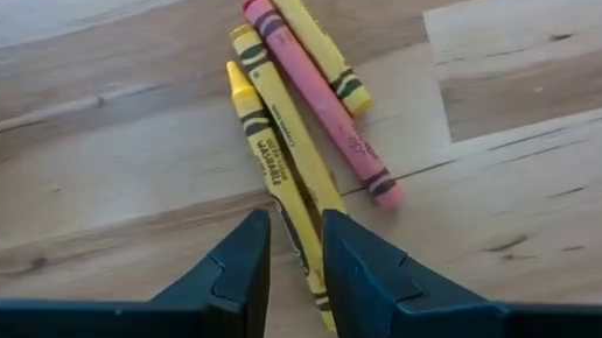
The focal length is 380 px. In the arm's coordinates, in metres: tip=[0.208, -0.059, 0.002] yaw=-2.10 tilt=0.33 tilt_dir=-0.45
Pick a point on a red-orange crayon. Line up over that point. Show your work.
Red-orange crayon: pixel (317, 108)
Going straight down, the gripper lands at: (298, 222)
Offset right in the image ~ 0.006 m
Offset up in the image ~ 0.036 m
Image right, in the arm's axes = (cos(yaw), sin(yaw)) = (cos(-2.10), sin(-2.10)) = (-0.505, -0.863)
Image up, in the arm's axes = (-sin(yaw), cos(yaw)) = (0.863, -0.505)
Move = offset right * image right + offset up * image up = 0.006 * (-0.505, -0.863) + 0.036 * (0.863, -0.505) = (0.028, -0.023) m
Goal = tip + move = (0.208, -0.059) + (0.028, -0.023) = (0.236, -0.082) m
Length of the move = sqrt(0.028**2 + (-0.023)**2) = 0.036 m
Lined up already (within 0.02 m)? 0.036 >= 0.02, so no
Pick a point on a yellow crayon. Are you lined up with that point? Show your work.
Yellow crayon: pixel (272, 163)
Going straight down, the gripper lands at: (298, 222)
Offset right in the image ~ -0.008 m
Offset up in the image ~ 0.018 m
Image right, in the arm's axes = (cos(yaw), sin(yaw)) = (cos(-2.10), sin(-2.10)) = (-0.505, -0.863)
Image up, in the arm's axes = (-sin(yaw), cos(yaw)) = (0.863, -0.505)
Move = offset right * image right + offset up * image up = -0.008 * (-0.505, -0.863) + 0.018 * (0.863, -0.505) = (0.020, -0.002) m
Goal = tip + move = (0.208, -0.059) + (0.020, -0.002) = (0.228, -0.061) m
Length of the move = sqrt(0.020**2 + (-0.002)**2) = 0.02010 m
Lined up (within 0.02 m)? 0.02010 >= 0.02, so no
